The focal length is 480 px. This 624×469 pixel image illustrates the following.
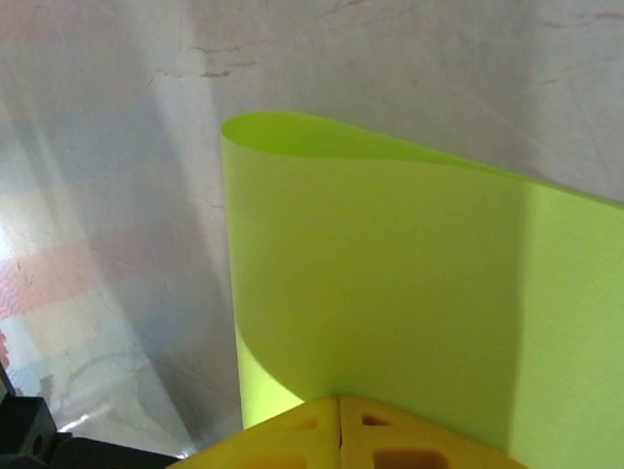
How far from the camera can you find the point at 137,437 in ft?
0.65

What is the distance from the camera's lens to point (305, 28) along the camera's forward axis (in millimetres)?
74

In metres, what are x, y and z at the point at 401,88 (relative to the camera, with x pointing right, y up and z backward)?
(0.012, 0.020, -0.065)

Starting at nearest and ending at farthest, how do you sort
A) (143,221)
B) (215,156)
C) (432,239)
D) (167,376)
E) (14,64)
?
(432,239)
(215,156)
(143,221)
(167,376)
(14,64)

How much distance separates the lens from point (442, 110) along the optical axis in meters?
0.06

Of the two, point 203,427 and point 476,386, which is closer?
point 476,386

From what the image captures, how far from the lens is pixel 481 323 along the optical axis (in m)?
0.06

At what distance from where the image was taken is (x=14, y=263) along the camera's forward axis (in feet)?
0.89

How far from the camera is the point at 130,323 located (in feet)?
0.54

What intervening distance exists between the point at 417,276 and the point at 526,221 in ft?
0.06

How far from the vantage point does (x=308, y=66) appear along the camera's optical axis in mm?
76

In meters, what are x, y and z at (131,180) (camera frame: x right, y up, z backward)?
(-0.049, 0.015, -0.133)

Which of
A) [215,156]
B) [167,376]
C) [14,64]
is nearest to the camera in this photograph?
[215,156]

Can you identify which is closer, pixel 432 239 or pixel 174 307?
pixel 432 239

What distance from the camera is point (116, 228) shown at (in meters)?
0.15

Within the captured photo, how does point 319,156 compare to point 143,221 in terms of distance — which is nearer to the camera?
point 319,156

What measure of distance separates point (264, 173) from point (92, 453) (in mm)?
90

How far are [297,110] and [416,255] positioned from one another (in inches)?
1.25

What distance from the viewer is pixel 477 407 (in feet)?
0.22

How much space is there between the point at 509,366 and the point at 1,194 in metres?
0.26

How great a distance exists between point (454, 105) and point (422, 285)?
0.082ft

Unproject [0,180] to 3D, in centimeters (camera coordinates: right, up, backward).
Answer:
(-15.0, 2.6, -23.8)
